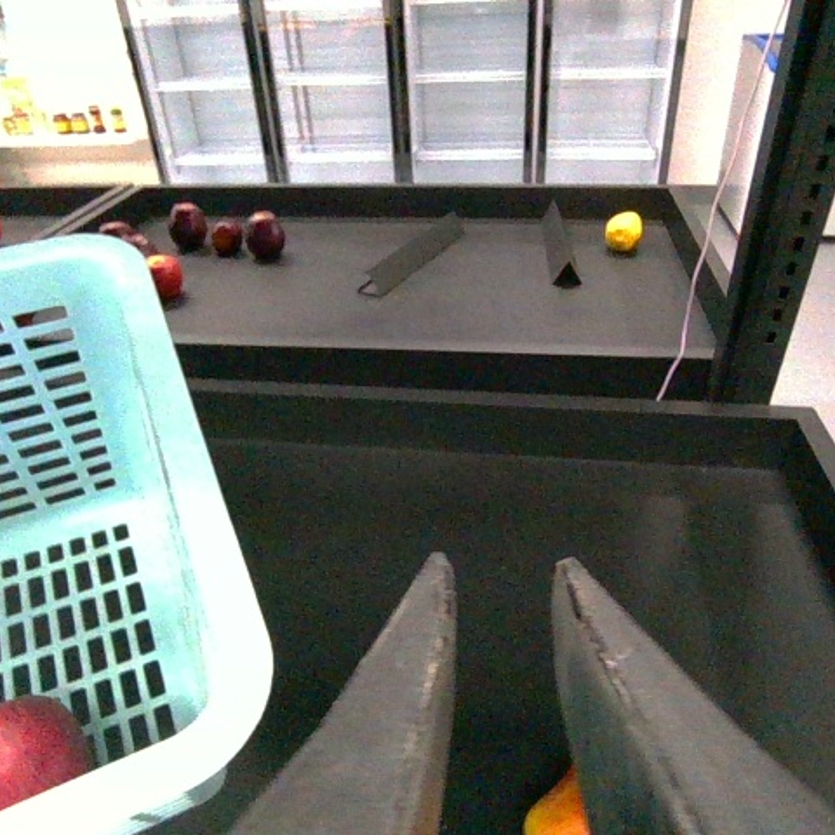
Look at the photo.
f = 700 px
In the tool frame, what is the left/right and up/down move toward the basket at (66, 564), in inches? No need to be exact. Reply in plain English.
The in-plane displacement from the gripper axis to the basket at (66, 564) amounts to 10 inches left and 9 inches down.
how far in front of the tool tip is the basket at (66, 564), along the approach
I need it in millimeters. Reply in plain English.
The basket at (66, 564) lies ahead of the gripper tips, along the gripper axis, by 253 millimeters.
